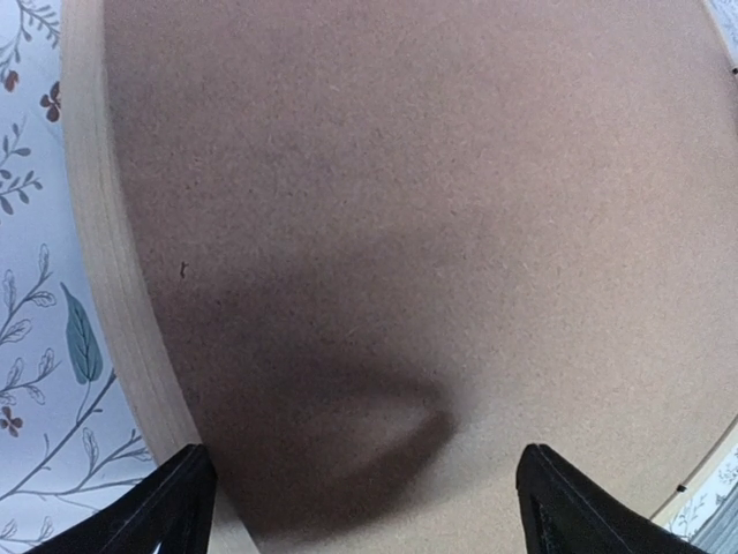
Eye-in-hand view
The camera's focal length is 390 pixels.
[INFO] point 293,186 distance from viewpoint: 4 inches
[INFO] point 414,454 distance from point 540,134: 5 inches
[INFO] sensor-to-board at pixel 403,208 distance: 5 inches
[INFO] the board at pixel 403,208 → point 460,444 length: 3 inches
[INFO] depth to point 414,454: 4 inches
